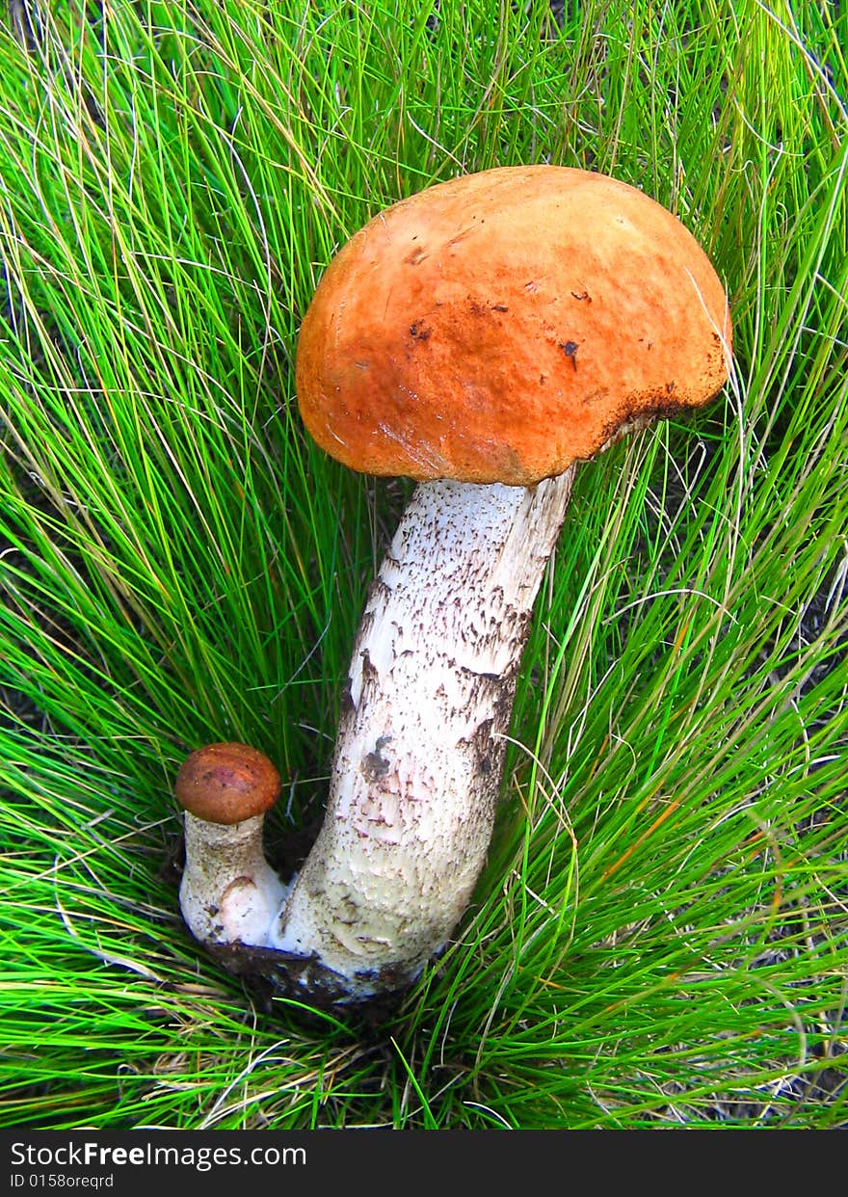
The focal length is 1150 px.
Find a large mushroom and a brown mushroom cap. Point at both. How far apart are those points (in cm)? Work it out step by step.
Large mushroom: pixel (495, 460), depth ≈ 21.9 cm
Brown mushroom cap: pixel (509, 328), depth ≈ 21.4 cm
Difference across the image ≈ 2.4 cm
Depth difference = 21.9 − 21.4 = 0.5 cm
Total distance = √(difference across the image² + depth difference²) = √(2.4² + 0.5²) = 2.5 cm
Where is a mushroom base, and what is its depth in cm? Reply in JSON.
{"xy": [419, 737], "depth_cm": 25.1}
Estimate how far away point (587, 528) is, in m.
0.28
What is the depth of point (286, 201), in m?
0.29
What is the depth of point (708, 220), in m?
0.28
